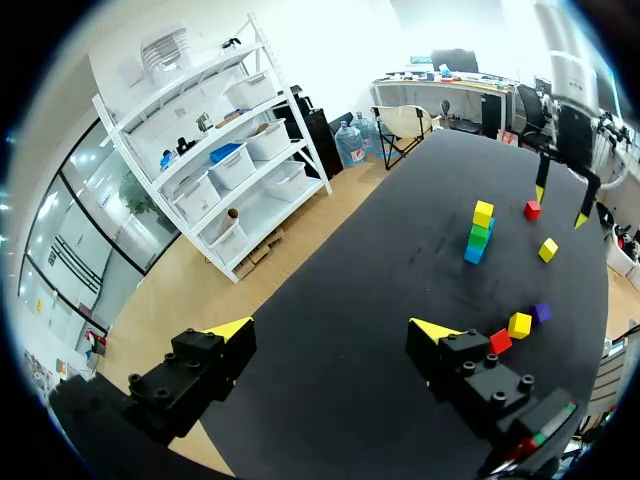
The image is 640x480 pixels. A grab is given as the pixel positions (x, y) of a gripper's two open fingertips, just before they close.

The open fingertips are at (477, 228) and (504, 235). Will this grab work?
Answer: No

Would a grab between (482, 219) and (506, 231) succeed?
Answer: No

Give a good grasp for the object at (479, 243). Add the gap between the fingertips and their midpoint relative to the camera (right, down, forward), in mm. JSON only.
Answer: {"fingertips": [[466, 223], [493, 231]], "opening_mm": 52, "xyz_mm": [253, -28, 288]}

